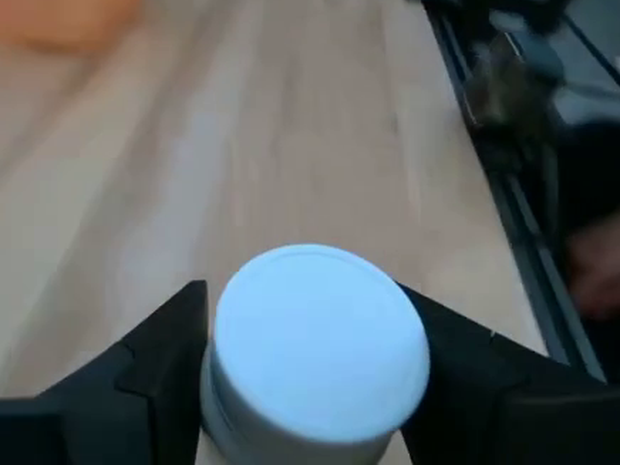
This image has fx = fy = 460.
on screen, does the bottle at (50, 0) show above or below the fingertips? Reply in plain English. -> The bottle at (50, 0) appears above the fingertips in the photo.
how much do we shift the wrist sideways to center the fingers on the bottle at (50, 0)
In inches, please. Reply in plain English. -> The sideways correction needed to align the end effector with the bottle is 4.5 inches left.
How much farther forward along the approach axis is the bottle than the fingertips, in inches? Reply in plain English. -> Only counting the approach direction, the bottle is forward of the fingertip plane by 6.9 inches.
